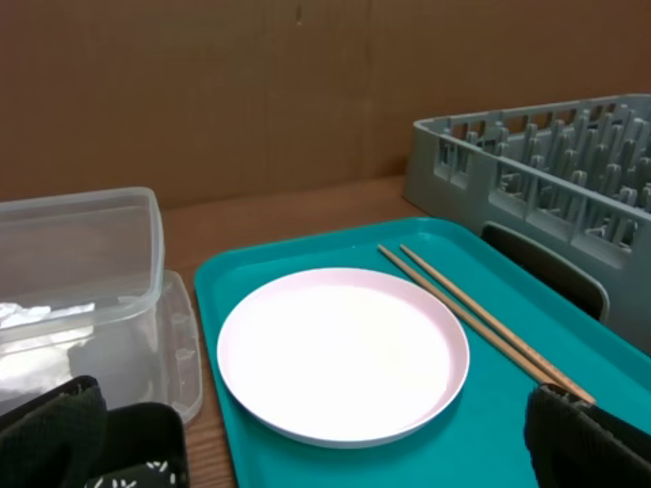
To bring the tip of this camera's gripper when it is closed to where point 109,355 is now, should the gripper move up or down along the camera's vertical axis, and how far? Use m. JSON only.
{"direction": "down", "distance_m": 0.029}

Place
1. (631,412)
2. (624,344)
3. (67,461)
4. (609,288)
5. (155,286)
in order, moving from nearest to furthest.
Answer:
(67,461)
(155,286)
(631,412)
(624,344)
(609,288)

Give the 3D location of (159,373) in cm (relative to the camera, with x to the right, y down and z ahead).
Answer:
(-10.5, 8.2, 27.4)

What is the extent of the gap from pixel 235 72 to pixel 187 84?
0.196 ft

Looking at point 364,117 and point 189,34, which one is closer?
point 189,34

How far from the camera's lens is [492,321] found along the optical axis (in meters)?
0.375

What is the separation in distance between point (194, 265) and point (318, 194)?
229mm

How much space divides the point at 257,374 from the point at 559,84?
0.697 metres

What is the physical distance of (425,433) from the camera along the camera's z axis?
0.939 feet

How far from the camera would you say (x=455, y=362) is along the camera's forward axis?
324mm

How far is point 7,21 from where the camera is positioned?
444 mm

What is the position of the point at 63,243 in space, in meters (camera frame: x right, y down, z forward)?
(-0.223, -0.001, 0.368)

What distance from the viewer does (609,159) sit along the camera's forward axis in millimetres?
631

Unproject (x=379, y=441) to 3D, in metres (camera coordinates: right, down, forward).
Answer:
(0.032, 0.118, 0.263)

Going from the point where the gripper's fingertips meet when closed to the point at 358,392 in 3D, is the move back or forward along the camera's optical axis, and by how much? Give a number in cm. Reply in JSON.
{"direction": "forward", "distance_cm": 21.4}

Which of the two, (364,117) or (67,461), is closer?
(67,461)

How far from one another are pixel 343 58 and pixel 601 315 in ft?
1.395

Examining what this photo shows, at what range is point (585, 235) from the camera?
39.6 centimetres

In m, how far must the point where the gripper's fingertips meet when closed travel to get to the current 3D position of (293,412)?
0.213

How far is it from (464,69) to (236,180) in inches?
14.73

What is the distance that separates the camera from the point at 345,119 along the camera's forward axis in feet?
2.048

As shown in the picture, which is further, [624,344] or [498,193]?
[498,193]

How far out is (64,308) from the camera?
376 mm

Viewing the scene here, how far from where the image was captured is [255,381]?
31.2cm

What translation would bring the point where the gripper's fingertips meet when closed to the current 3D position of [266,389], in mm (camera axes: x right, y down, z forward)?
(-39, 68, 213)

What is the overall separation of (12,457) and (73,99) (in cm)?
53.1

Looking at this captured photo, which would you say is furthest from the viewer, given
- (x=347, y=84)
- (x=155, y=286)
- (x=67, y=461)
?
(x=347, y=84)
